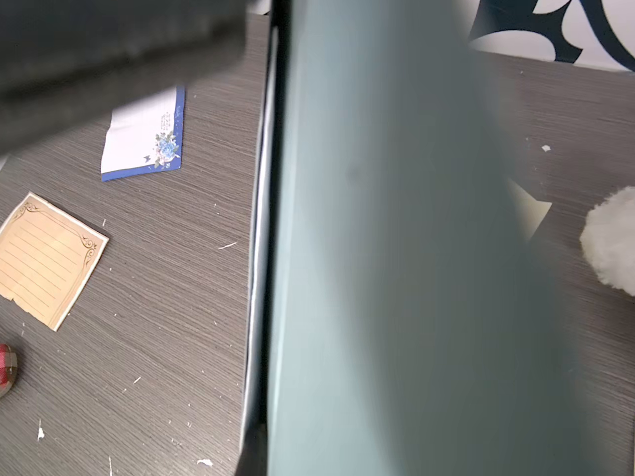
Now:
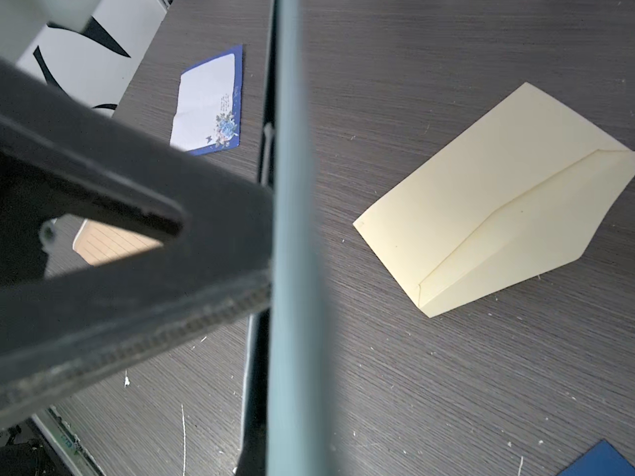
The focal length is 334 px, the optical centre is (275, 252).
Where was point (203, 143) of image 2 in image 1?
[141, 162]
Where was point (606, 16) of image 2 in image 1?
[512, 82]
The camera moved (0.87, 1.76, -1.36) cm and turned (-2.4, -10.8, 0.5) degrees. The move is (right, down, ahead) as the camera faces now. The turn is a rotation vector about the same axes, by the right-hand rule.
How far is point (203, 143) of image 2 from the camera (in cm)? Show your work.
In image 1: (141, 162)
Lens distortion: small, but non-square pixels can throw off triangulation
Depth by eye ≈ 50.0 cm
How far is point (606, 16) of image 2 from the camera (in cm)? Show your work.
In image 1: (512, 82)
Lens distortion: small, but non-square pixels can throw off triangulation
Depth by eye ≈ 32.7 cm
